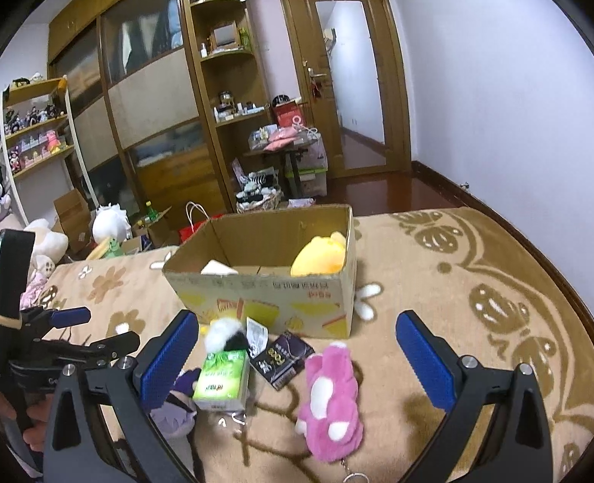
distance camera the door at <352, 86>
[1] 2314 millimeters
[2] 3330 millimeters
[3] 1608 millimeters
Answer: 3
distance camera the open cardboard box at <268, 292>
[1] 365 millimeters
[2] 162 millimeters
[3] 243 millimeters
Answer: 3
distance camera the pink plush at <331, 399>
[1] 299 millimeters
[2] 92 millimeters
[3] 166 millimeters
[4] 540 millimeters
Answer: 3
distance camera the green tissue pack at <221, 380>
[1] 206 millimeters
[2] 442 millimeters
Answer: 1
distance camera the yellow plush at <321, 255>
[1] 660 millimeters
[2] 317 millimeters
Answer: 2
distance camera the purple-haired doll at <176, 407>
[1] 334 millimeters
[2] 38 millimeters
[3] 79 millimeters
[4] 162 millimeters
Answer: 4
